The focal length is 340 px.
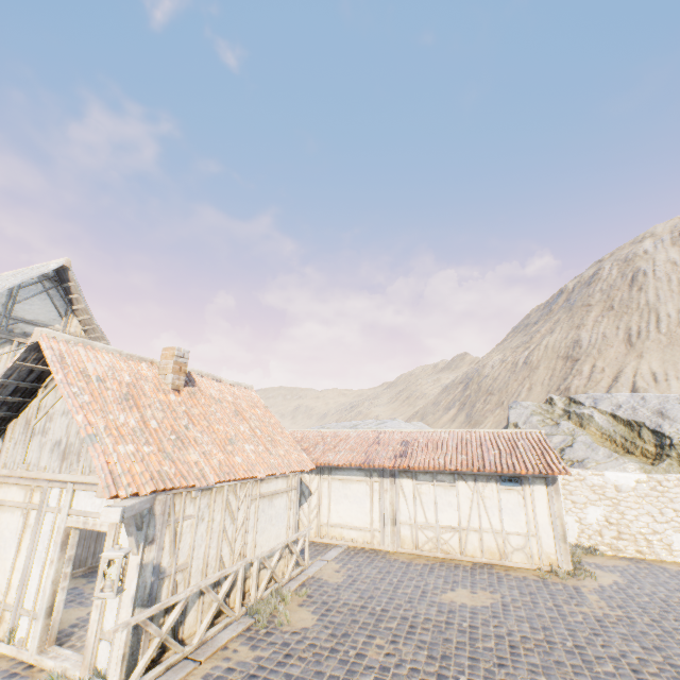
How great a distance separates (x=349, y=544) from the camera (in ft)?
43.8

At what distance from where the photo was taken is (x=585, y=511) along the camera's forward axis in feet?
44.4

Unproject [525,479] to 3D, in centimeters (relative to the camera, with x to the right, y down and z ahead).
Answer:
(650, 490, 1192)

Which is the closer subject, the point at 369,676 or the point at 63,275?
the point at 369,676

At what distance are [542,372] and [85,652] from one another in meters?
56.8

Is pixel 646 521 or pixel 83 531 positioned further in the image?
pixel 646 521

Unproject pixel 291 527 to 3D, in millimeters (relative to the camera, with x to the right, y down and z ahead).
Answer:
(-1506, 5843, 10594)

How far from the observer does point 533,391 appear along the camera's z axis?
47.9 metres

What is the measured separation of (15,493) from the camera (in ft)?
24.5

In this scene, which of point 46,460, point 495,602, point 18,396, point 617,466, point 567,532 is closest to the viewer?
point 46,460

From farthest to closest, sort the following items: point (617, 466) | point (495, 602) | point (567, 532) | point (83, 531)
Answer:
point (617, 466) > point (567, 532) > point (83, 531) > point (495, 602)

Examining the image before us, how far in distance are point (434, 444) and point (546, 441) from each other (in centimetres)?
434

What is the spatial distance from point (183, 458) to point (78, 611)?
4.66 m

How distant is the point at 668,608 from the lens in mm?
8625

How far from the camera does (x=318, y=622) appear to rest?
762 centimetres

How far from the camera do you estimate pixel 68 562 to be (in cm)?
666

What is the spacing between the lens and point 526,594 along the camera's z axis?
927 centimetres

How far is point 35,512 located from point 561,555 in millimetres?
14451

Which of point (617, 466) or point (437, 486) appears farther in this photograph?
point (617, 466)

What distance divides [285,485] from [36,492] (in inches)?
232

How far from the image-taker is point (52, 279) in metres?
12.5

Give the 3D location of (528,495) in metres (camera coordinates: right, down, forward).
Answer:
(6.53, 5.39, 11.77)

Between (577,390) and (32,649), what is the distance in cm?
4884
